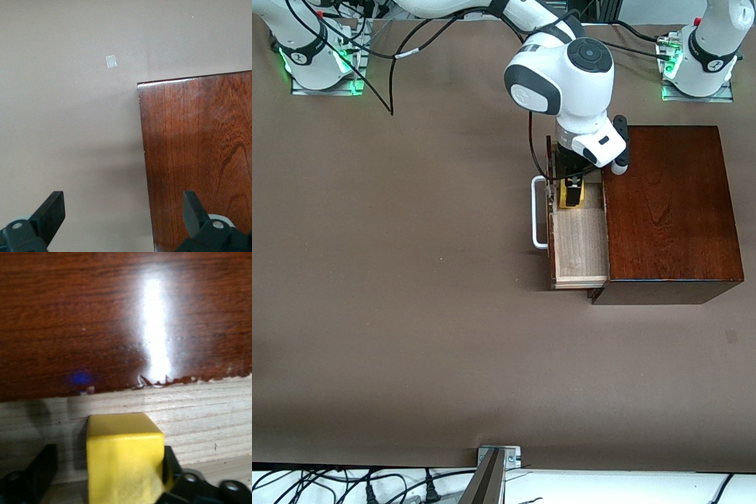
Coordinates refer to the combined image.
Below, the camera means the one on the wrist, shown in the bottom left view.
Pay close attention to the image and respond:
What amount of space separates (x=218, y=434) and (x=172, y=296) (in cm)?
15.3

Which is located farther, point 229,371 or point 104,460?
point 104,460

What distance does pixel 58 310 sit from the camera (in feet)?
0.245

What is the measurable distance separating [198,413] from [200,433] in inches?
0.76

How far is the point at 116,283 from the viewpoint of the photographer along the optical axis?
77 mm

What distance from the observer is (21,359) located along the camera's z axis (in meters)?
0.074

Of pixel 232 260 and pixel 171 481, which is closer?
pixel 232 260

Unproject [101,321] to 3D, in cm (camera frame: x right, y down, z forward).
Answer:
(-0.9, -2.2, 7.7)

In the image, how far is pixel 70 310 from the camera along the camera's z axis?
75mm

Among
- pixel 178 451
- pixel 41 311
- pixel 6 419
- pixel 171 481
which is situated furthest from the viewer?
pixel 178 451

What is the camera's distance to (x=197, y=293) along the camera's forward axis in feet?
0.267

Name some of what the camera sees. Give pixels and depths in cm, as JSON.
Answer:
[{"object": "yellow block", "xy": [122, 459], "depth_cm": 12.7}]

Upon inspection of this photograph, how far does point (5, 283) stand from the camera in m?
0.072

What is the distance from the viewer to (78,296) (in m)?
0.075

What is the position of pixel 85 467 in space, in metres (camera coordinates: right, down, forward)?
(-0.034, 0.076, 0.170)

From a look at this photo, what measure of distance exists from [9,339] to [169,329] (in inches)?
2.38

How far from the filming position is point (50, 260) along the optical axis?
2.87 inches

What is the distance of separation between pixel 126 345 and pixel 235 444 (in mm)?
170
